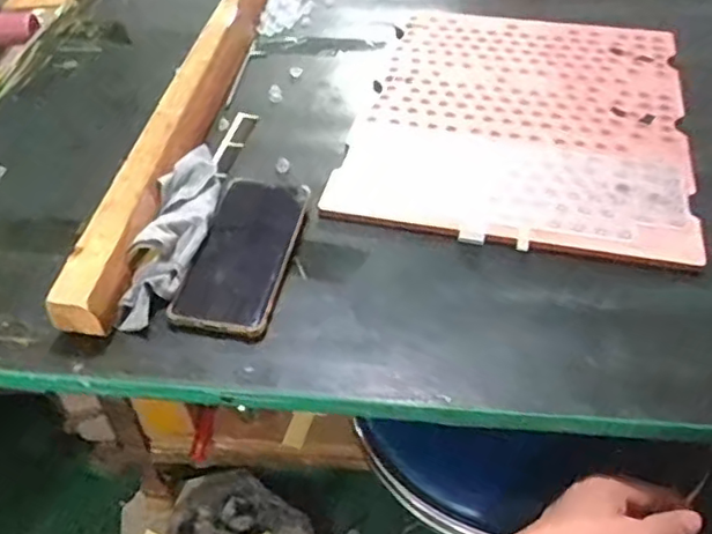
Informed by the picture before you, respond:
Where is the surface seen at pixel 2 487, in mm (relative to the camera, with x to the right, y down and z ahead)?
(-618, 385, 1247)

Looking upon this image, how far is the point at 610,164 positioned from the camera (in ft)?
2.056

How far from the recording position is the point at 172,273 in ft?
1.828

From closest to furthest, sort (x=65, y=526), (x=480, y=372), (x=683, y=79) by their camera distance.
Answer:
(x=480, y=372) → (x=683, y=79) → (x=65, y=526)

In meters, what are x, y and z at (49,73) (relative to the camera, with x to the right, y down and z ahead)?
(-0.341, -0.215, 0.785)

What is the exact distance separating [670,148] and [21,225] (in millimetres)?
575

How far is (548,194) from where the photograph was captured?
61.0 centimetres

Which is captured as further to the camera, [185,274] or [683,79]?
[683,79]

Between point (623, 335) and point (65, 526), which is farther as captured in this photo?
point (65, 526)

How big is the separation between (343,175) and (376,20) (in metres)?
0.289

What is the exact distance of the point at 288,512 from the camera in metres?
1.142

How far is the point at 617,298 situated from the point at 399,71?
1.130 ft

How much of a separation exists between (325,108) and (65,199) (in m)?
0.266

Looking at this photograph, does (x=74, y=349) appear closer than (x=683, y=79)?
Yes

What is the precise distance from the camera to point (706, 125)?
0.668 metres

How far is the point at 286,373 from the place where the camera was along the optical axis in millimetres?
508

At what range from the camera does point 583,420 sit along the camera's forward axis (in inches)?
18.95

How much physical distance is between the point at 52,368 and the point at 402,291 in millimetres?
265

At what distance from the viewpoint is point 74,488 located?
1.257 meters

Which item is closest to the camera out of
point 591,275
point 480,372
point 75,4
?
point 480,372

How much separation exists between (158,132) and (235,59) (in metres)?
0.177

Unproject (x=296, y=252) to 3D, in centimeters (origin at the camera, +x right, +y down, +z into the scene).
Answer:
(-4.9, -1.2, 58.7)

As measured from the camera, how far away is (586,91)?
2.297ft
